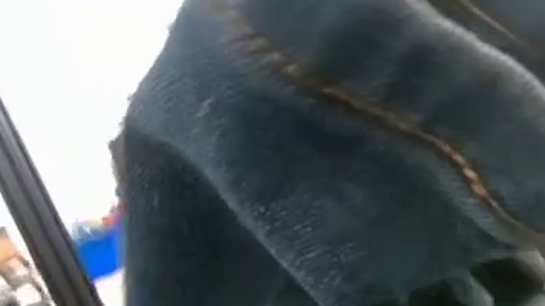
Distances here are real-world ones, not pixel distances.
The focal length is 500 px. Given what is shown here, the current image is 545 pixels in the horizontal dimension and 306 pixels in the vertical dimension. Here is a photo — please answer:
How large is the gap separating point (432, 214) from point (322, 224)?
20 millimetres

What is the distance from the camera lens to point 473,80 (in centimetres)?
8.4

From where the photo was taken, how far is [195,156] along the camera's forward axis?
95 millimetres

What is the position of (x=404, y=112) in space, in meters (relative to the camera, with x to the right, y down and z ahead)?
(0.023, -0.007, 0.087)

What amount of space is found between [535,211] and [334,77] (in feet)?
0.14

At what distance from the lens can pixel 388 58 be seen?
0.09 metres

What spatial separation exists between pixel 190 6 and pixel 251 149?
30 mm

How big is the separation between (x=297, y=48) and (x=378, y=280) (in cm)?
4.3

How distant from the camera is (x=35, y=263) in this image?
494mm

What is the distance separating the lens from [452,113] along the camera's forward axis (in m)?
0.09

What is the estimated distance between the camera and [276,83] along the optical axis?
0.298 feet

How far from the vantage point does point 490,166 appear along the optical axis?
8.5 centimetres

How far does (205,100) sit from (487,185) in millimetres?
53

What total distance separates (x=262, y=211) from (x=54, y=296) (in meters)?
0.48

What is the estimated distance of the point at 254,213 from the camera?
88mm

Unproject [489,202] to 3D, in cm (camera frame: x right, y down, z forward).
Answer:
(3.7, 0.9, 8.3)

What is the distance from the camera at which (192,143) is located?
0.310 ft

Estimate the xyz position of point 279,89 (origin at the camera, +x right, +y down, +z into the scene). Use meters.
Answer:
(0.001, -0.011, 0.091)
